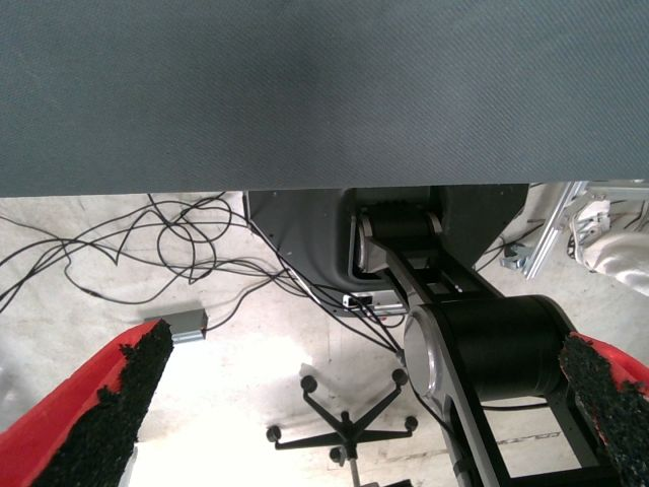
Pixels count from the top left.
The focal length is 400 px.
Query: Depth difference? the chair at <345, 427> vs. the grey box at <184, 325>. Measure in mm.
Result: 369 millimetres.
Query: Is the spot at <236, 331> farther from the camera than the spot at <352, 102>? Yes or no?
Result: Yes.
Query: How much distance lies between the grey box at <184, 325> and the chair at <345, 427>, point to point? Measure in mm.
Result: 812 millimetres.
